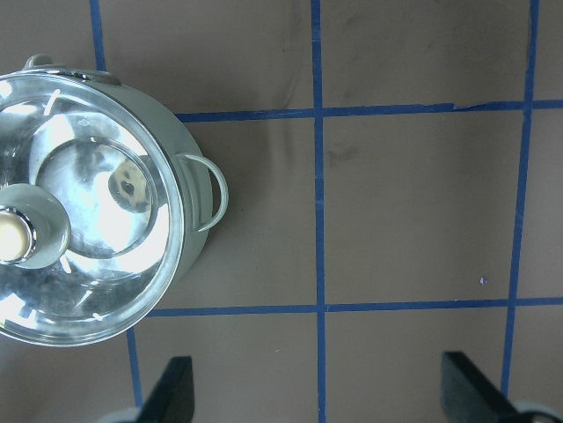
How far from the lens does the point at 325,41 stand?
17.52 inches

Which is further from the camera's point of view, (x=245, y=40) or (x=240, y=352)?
(x=240, y=352)

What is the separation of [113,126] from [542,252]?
504mm

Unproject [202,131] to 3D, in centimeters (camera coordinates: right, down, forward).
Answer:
(-9.6, -8.8, 46.6)

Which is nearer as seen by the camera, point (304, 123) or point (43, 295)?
point (43, 295)

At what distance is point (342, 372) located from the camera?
0.524 metres

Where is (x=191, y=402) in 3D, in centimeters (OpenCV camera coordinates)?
(-3.3, 6.7, 14.1)

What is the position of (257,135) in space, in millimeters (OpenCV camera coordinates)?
(-34, -84, 466)

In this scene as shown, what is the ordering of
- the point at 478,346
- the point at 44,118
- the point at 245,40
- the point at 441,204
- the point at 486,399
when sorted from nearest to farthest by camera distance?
the point at 486,399, the point at 44,118, the point at 245,40, the point at 441,204, the point at 478,346

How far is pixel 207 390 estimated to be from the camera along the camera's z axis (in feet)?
1.748

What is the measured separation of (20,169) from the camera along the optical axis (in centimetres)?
40.8

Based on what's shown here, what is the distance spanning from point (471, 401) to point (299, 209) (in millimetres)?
368

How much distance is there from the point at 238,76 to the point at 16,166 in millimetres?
246

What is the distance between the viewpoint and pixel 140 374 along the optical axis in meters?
0.530

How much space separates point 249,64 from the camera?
1.480 feet

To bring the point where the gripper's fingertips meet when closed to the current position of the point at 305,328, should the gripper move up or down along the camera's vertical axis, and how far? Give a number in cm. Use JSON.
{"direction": "down", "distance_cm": 9.0}

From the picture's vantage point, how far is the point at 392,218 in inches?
19.01

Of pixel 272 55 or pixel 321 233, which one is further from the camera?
pixel 321 233

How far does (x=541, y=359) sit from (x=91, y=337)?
52.9 centimetres

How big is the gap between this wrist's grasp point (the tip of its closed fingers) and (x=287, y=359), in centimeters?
38.6

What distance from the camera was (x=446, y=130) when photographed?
1.515ft

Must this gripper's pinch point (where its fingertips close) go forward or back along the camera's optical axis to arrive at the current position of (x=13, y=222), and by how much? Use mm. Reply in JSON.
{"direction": "forward", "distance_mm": 132}

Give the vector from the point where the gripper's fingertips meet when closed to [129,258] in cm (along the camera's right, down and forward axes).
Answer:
(-17.3, -0.8, 26.1)

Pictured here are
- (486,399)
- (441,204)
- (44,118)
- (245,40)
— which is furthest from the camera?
(441,204)

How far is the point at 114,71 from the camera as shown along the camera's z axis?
1.491 feet

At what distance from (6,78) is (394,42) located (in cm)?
37.4

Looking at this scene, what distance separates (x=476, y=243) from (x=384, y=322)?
0.480ft
